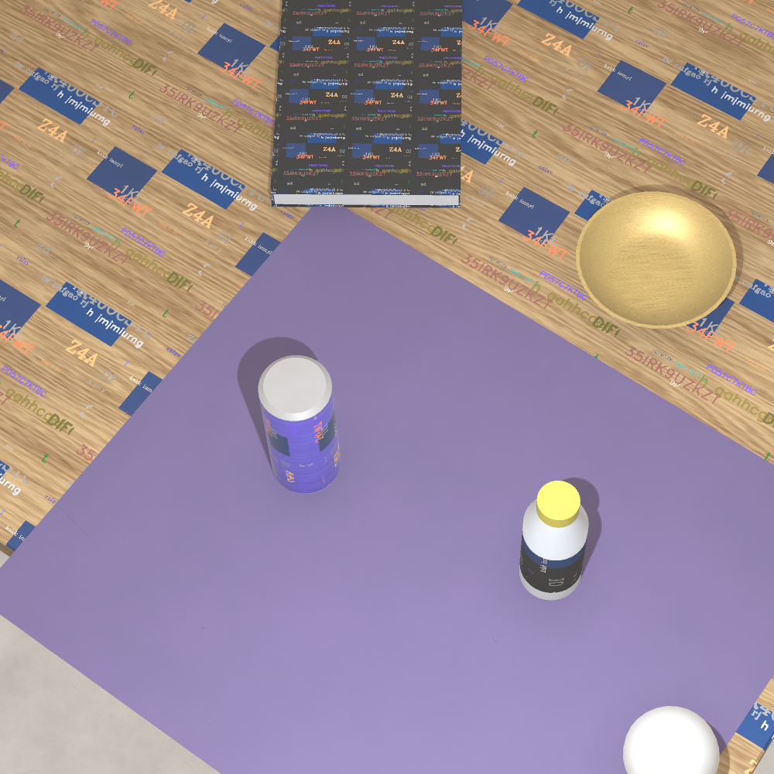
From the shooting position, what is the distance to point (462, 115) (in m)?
1.68

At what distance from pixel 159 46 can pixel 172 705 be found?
59.7 cm

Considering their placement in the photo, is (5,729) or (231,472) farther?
(5,729)

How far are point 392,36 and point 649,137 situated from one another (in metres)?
0.24

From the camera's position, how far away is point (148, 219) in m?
1.64

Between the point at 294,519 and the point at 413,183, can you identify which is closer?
the point at 294,519

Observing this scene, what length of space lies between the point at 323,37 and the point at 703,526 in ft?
1.77

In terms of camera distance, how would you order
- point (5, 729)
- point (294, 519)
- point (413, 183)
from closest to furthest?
1. point (294, 519)
2. point (413, 183)
3. point (5, 729)

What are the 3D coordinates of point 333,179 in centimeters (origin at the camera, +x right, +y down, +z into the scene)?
(-4.4, -17.0, 162.8)

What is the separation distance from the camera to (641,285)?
1.59m

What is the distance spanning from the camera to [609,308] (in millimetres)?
1567

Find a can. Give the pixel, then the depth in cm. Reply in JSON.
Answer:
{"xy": [300, 423], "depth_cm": 140.9}

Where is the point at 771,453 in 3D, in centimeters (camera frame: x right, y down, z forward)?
(29.6, 5.1, 152.6)

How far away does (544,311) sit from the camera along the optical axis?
62.55 inches

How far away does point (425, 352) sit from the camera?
1574mm

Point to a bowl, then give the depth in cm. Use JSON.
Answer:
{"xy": [655, 260], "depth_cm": 160.3}

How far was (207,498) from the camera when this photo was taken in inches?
59.87

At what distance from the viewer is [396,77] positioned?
1674 millimetres

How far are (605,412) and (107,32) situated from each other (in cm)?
56.0
